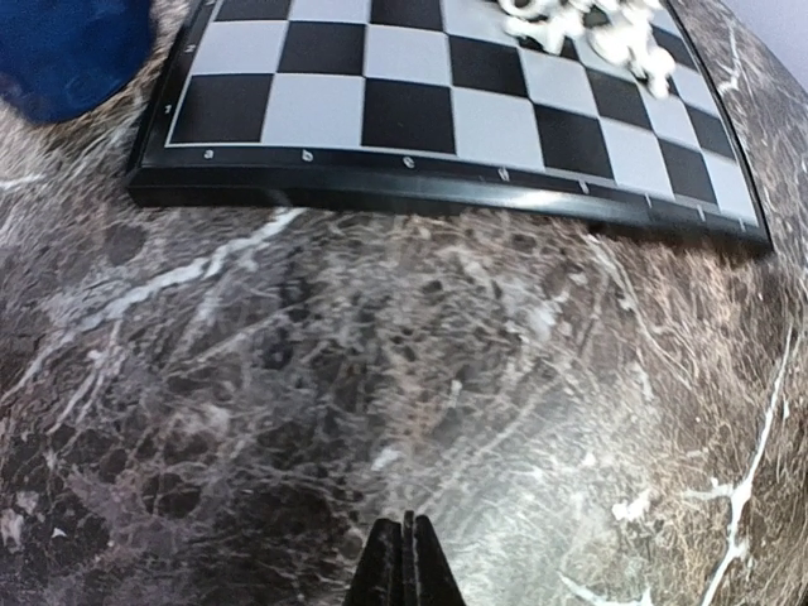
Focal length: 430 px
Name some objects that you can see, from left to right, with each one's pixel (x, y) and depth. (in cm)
- black and white chessboard: [393, 105]; 14.2 cm
- white chess piece: [628, 37]; 15.9 cm
- white chess piece: [657, 65]; 16.3 cm

